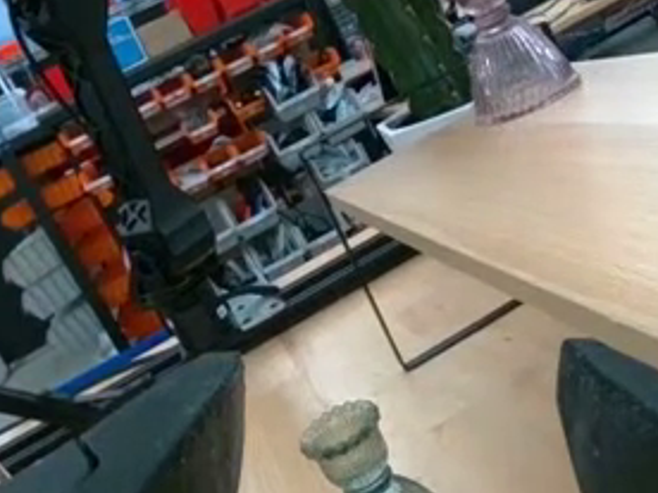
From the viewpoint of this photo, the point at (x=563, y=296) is 0.23 m away.
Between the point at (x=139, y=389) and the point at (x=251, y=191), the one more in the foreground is the point at (x=139, y=389).
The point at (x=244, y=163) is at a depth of 2.48 m.
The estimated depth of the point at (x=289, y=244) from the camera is 2.60 m.
